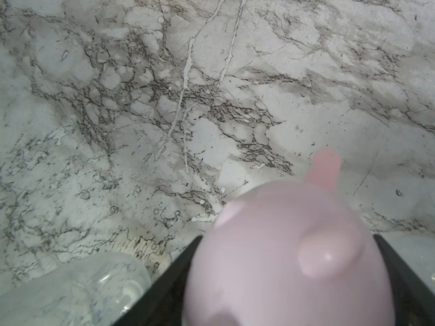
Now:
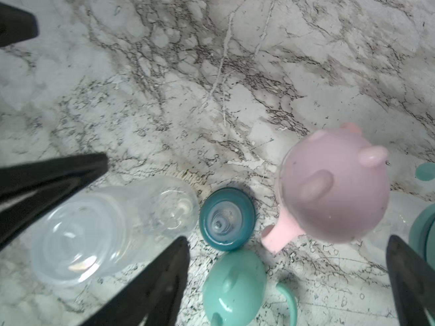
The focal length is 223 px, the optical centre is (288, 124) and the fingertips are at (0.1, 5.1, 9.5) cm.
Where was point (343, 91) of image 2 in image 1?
[330, 108]
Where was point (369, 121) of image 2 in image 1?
[367, 141]
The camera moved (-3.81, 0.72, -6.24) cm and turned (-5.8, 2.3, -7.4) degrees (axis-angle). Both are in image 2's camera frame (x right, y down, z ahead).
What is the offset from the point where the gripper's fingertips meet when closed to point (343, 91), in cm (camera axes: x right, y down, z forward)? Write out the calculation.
In image 1: (330, 108)
Lens distortion: small
Without the rotation = (330, 108) rotated by (5.8, -2.3, 7.4) degrees = (324, 90)
Parallax in x = 324 - 343 = -19 px
Pixels from centre = 324 - 288 = 36 px
Depth = (focal length * move right - pixels from centre * move ahead) / parallax = (223 * (-3.81) - 36 * (-6.24)) / (-19) = (-849.63 - (-224.64)) / (-19) = -624.99 / (-19) = 32.9 cm
Right of the camera ~ 8.1 cm
Down from the camera ~ -4.6 cm
From the fingertips = (right, down, depth) - fingertips = (8.1, -4.6, 32.9) - (0.1, 5.1, 9.5) = (8.0, -9.7, 23.4) cm
Between the fingers? no
